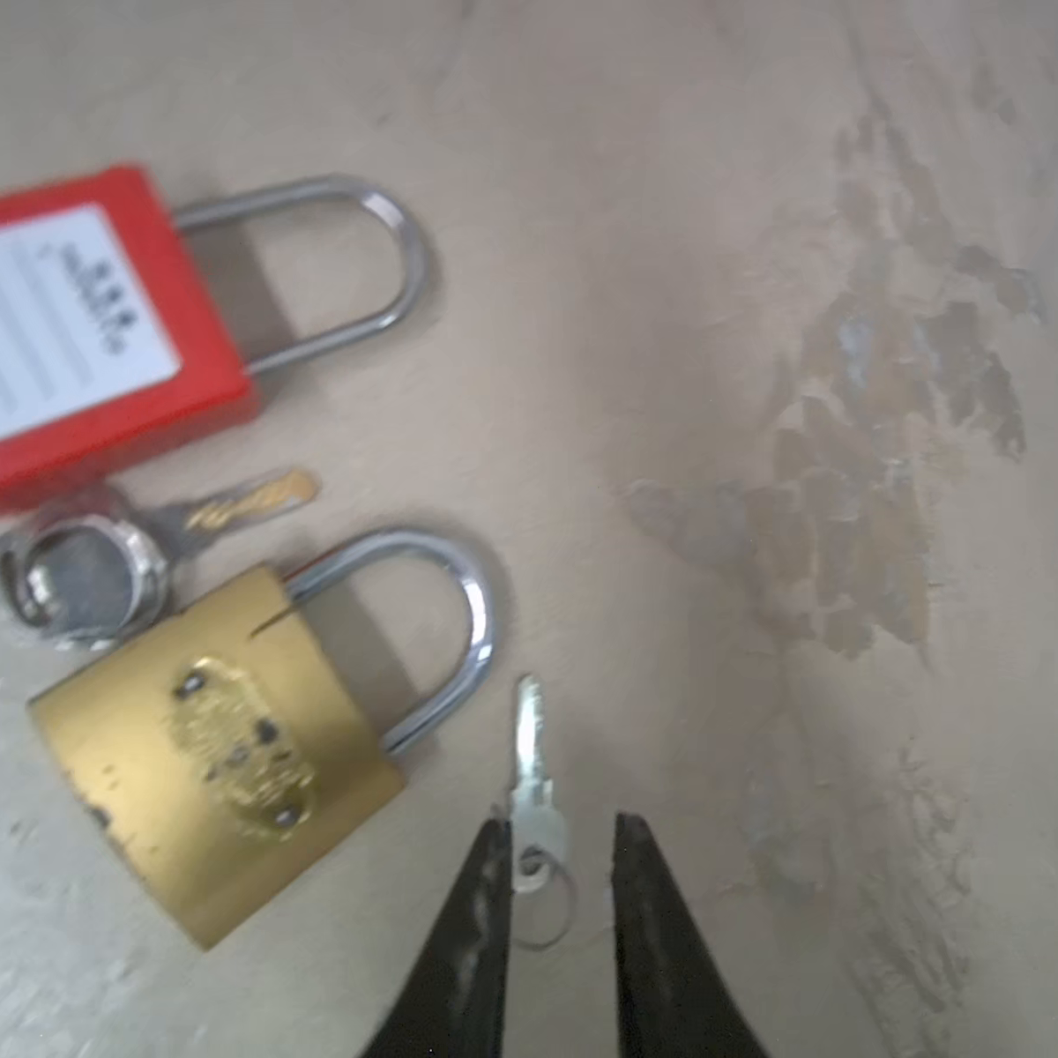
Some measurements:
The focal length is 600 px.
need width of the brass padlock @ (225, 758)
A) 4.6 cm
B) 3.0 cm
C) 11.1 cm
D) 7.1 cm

A) 4.6 cm

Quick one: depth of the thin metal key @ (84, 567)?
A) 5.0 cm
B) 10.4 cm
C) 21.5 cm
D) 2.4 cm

B) 10.4 cm

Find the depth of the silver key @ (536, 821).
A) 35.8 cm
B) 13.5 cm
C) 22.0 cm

B) 13.5 cm

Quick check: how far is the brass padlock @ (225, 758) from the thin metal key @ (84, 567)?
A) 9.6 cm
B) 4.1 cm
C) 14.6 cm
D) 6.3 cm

B) 4.1 cm

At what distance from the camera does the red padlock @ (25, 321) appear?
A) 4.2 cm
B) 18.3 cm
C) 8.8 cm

C) 8.8 cm

